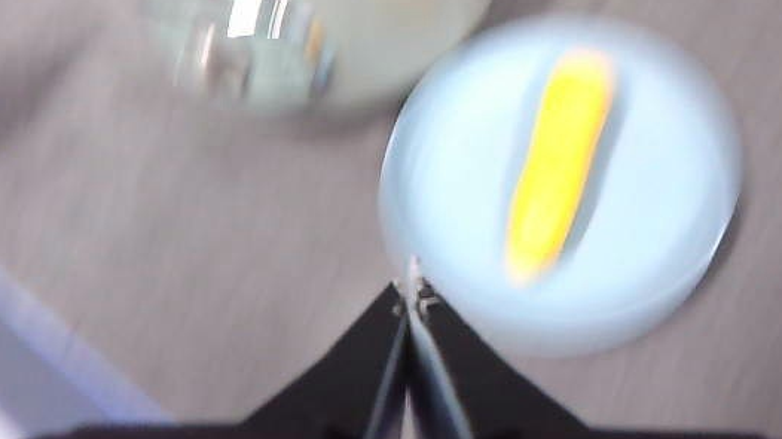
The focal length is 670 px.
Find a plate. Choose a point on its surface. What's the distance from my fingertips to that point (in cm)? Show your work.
Where the fingertips would meet: pixel (409, 296), depth ≈ 13.4 cm
Plate: pixel (668, 246), depth ≈ 37.3 cm
Ahead = object depth − fingertip depth = 37.3 − 13.4 = 23.9 cm
Right of the fingertips ≈ 14.3 cm
Down from the fingertips ≈ 1.8 cm
Distance = √(ahead² + right² + down²) = √(23.9² + 14.3² + 1.8²) = 27.9 cm
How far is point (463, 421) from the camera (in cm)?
8.1
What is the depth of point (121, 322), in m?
0.409
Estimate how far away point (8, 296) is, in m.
0.432
